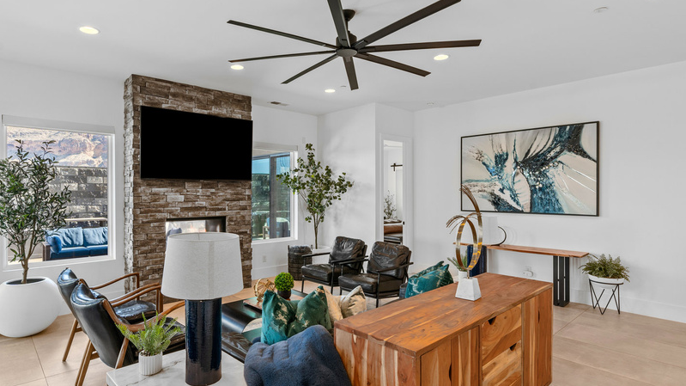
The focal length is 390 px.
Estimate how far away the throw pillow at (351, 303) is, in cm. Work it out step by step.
Edge pixels: (340, 306), (365, 296)
True span ≈ 16.9 cm
Span in the image = √((365 - 340)² + (306 - 296)²) = 27 px
Depth = focal length × true span / span in the image = 390 × 16.9 / 27 = 244.1 cm
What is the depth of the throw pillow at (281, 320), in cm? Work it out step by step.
Edge pixels: (276, 292), (269, 344)
True span ≈ 28.4 cm
Span in the image = √((276 - 269)² + (344 - 292)²) = 52 px
Depth = focal length × true span / span in the image = 390 × 28.4 / 52 = 213.0 cm
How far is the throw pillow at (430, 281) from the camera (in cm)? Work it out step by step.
Edge pixels: (400, 291), (450, 273)
True span ≈ 39.0 cm
Span in the image = √((450 - 400)² + (291 - 273)²) = 53 px
Depth = focal length × true span / span in the image = 390 × 39.0 / 53 = 287.0 cm
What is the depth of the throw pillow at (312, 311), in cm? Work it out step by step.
Edge pixels: (320, 286), (288, 337)
True span ≈ 32.0 cm
Span in the image = √((320 - 288)² + (337 - 286)²) = 60 px
Depth = focal length × true span / span in the image = 390 × 32.0 / 60 = 208.0 cm
